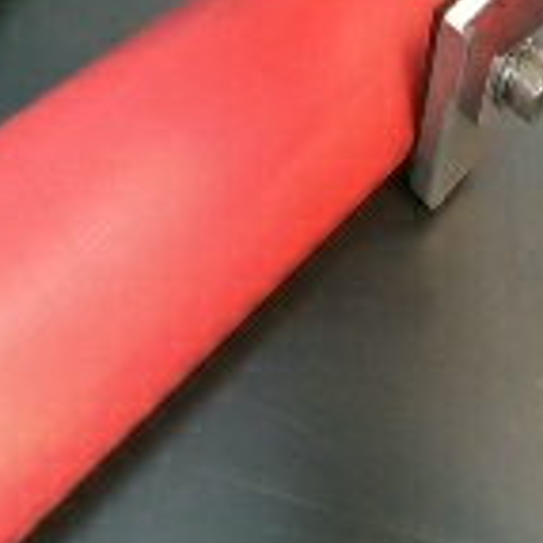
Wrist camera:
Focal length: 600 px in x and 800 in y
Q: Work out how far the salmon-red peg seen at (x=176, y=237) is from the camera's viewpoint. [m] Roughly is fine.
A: 0.11 m
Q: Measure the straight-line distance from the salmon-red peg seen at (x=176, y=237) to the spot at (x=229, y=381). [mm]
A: 27 mm
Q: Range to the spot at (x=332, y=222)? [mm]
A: 127 mm
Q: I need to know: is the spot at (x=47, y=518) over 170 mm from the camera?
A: nope
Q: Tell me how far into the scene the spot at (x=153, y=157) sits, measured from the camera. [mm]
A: 106 mm
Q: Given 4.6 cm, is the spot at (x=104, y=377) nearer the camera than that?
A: nope
